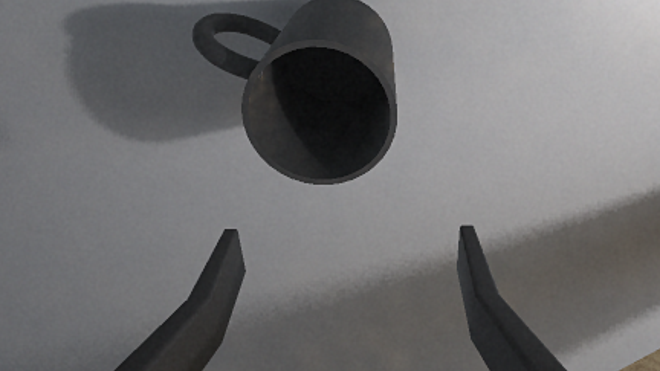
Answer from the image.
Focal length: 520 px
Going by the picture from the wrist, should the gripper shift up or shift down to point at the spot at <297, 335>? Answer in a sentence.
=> As shown by the wrist cam, the gripper reaches the spot at <297, 335> in aim by moving down.
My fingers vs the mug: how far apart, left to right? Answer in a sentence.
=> The sideways correction needed to align the end effector with the mug is 3.3 centimetres to the left.
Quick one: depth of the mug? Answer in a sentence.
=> Relative to the camera, the mug sits at a depth of 33.1 centimetres.
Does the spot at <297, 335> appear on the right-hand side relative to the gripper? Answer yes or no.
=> No.
